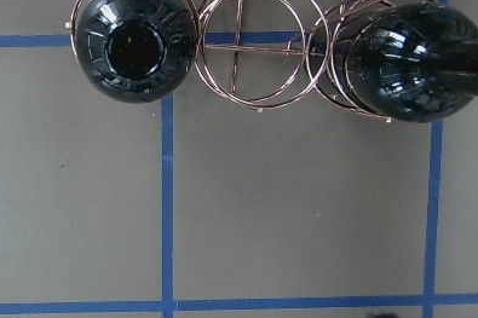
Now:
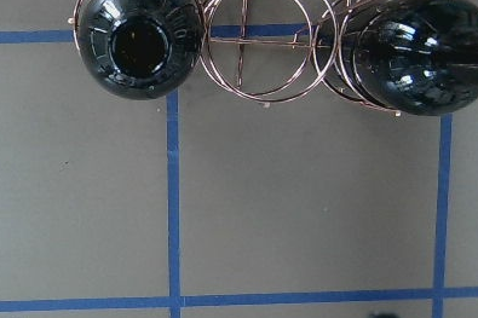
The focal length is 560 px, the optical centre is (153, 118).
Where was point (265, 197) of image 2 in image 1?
[258, 202]
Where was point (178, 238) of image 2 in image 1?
[172, 242]
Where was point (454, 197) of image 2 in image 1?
[445, 204]
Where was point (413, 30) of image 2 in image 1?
[403, 38]
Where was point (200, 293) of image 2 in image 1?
[192, 297]
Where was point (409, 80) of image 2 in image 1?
[399, 87]
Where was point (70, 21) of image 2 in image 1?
[68, 25]
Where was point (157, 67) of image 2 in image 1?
[152, 69]
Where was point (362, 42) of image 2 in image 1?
[354, 50]
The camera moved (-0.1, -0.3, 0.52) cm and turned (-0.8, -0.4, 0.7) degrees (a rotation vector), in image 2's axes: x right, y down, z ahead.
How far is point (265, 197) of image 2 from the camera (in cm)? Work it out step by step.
Same point in image 1: (258, 202)
Lens distortion: small
With the camera's turn undone = (258, 202) rotated by (0.8, 0.4, -0.7) degrees = (263, 193)
Parallax in y = 193 - 197 = -4 px, too small to triangulate
Depth ~ 49.5 cm
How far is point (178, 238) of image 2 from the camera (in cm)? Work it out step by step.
Same point in image 1: (172, 242)
Lens distortion: small
With the camera's turn undone = (172, 242) rotated by (0.8, 0.4, -0.7) degrees = (177, 234)
Parallax in y = 234 - 238 = -4 px, too small to triangulate
Depth ~ 49.9 cm
